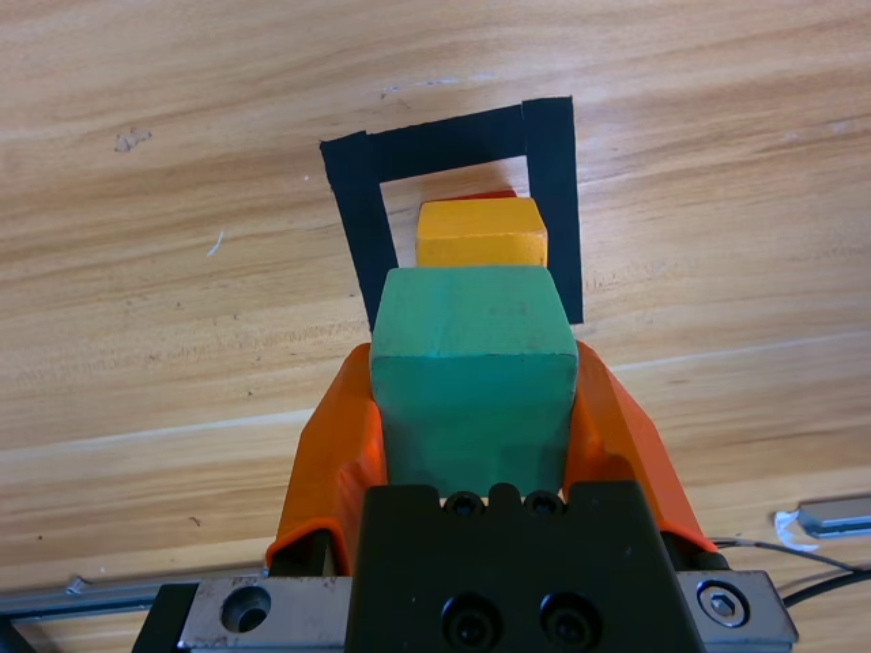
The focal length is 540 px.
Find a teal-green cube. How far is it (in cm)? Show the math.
Position in the image: (472, 343)
Edges: (372, 382), (576, 379)
Span in pixels = sqrt((576 - 372)**2 + (382 - 379)**2) = 204 px
Physical span ~ 4.4 cm
Depth = focal length * physical span / span in pixels = 540 * 4.4 / 204 = 11.6 cm
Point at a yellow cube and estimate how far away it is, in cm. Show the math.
Position in the image: (460, 231)
Edges: (417, 231), (546, 231)
Span in pixels = 546 - 417 = 129 px
Physical span ~ 3.8 cm
Depth = focal length * physical span / span in pixels = 540 * 3.8 / 129 = 15.9 cm
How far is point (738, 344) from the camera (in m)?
0.26
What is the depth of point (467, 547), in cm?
7.2
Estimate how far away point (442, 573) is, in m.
0.07
